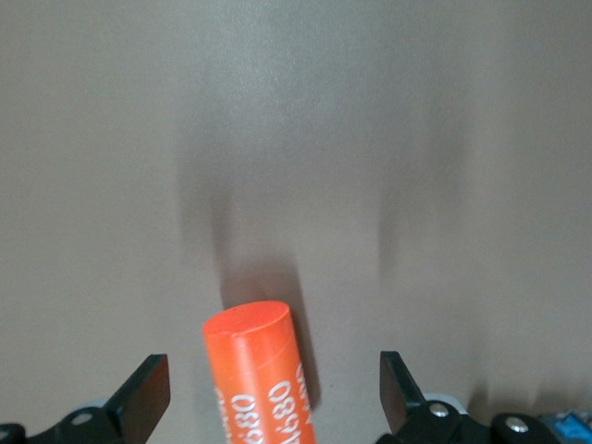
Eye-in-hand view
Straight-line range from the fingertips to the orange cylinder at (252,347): 1.4 cm.
